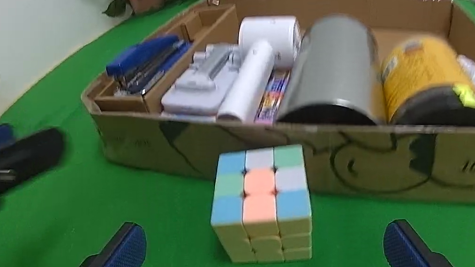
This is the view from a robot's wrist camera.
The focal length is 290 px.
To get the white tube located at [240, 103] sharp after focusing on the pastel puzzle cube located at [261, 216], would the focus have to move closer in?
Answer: no
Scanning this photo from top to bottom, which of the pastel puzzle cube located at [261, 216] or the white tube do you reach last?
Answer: the pastel puzzle cube
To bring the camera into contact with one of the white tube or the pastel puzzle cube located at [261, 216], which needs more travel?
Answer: the white tube
